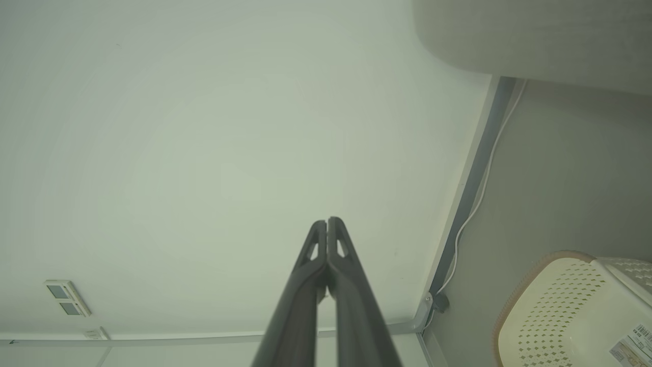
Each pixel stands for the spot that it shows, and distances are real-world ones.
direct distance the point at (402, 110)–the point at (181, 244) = 736 millimetres
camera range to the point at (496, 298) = 671 millimetres
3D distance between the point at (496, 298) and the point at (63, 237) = 1254 millimetres
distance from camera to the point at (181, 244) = 758 millimetres
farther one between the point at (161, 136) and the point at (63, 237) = The point at (63, 237)
